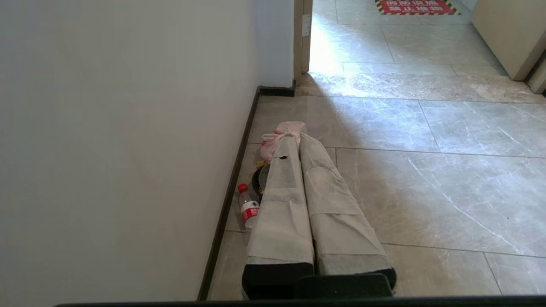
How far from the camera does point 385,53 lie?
5.589 ft

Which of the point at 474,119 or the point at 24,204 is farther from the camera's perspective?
the point at 474,119

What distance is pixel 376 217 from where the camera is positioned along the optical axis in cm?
89.2

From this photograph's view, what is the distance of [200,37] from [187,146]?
251mm

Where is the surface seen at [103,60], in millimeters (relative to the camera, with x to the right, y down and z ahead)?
(-206, -119, 336)

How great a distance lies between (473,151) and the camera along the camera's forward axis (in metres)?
1.083

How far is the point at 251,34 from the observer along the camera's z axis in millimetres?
1129

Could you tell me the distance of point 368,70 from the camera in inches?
61.60

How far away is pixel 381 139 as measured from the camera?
1.156 metres

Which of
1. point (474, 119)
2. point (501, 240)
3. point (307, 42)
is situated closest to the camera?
point (501, 240)

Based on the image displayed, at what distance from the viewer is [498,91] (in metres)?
1.368

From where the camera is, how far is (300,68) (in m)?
1.431

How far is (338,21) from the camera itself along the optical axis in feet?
6.953

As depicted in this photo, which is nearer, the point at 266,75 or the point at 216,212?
the point at 216,212

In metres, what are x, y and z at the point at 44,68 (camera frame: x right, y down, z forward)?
(-0.216, -0.085, 0.261)

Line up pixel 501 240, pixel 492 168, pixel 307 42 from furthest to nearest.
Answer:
pixel 307 42, pixel 492 168, pixel 501 240

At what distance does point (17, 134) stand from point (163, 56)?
11.04 inches

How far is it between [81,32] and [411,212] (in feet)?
3.091

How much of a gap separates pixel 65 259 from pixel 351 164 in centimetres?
92.6

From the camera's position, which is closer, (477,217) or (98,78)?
(98,78)

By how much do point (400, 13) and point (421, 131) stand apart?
152.6 cm

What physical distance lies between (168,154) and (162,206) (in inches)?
3.75

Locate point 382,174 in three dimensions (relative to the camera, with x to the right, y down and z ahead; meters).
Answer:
(0.399, 0.059, 1.019)
